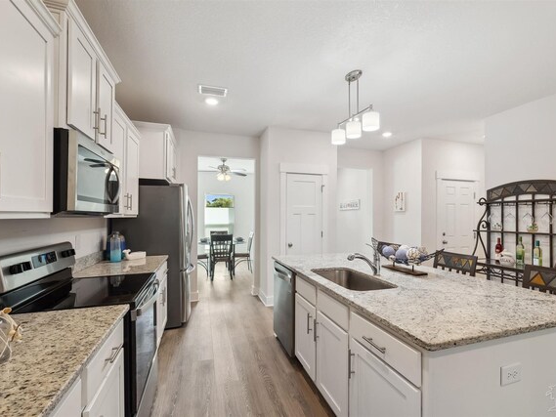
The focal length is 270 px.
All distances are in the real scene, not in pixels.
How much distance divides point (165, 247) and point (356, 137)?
232cm

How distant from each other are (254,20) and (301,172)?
2509mm

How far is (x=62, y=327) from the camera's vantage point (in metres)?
1.12

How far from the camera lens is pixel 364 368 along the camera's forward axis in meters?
1.36

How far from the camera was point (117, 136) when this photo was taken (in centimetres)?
232

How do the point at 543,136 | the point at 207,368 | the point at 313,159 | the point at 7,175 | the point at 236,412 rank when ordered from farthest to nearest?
the point at 313,159 → the point at 543,136 → the point at 207,368 → the point at 236,412 → the point at 7,175

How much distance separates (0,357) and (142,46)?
2.14m

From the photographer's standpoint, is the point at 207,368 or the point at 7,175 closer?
the point at 7,175

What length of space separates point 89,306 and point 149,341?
22.6 inches

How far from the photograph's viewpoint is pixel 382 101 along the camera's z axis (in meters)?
3.06

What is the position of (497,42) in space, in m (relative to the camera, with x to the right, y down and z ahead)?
(1.66, -1.25, 1.99)

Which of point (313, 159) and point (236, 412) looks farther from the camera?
point (313, 159)

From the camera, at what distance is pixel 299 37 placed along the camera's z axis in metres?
1.98

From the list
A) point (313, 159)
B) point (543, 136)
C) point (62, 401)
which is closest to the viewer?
point (62, 401)

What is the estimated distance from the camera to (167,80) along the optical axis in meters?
2.67

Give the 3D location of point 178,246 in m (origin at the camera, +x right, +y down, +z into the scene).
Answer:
(-1.11, 0.43, 3.11)

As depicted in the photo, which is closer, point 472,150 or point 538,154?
point 538,154

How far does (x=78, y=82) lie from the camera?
4.75 ft

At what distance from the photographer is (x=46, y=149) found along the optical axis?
1.23 metres

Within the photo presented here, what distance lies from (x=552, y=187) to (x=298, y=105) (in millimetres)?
2916

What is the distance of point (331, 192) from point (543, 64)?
8.90 feet

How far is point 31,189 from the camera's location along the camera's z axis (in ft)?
3.72

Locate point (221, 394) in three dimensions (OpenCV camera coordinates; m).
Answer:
(-0.42, 1.39, 2.06)
